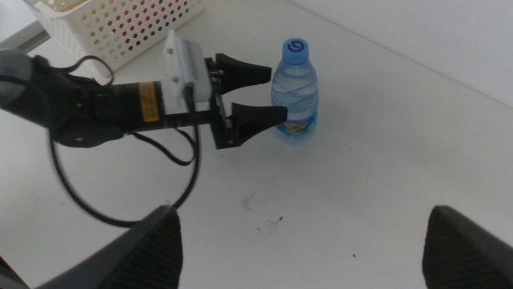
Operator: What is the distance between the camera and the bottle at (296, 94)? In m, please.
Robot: Maybe 0.496 m.
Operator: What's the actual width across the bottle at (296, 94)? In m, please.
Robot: Maybe 0.059 m.
